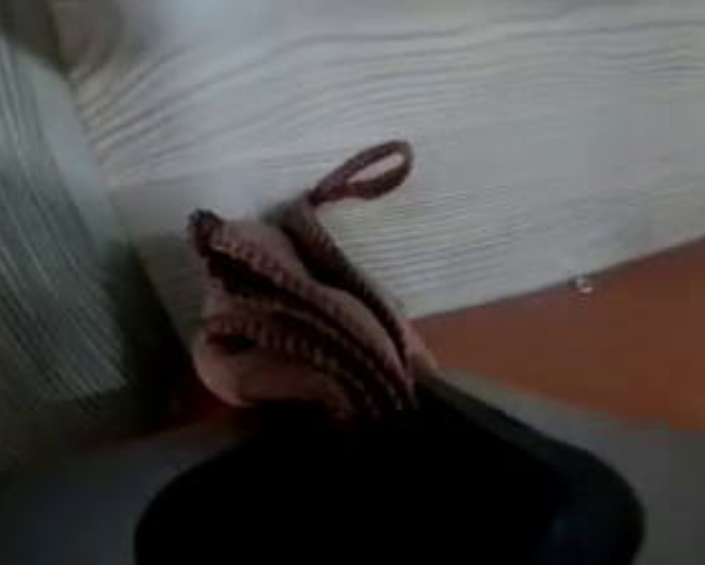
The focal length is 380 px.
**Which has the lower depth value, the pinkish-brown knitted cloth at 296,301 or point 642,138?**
pinkish-brown knitted cloth at 296,301

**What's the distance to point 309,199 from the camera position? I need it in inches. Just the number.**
4.8

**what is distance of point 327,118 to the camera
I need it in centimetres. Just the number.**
10.7

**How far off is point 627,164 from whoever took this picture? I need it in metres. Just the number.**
0.130

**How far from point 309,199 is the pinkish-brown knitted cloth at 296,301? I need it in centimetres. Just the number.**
4.0

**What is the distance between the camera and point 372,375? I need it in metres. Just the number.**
0.094

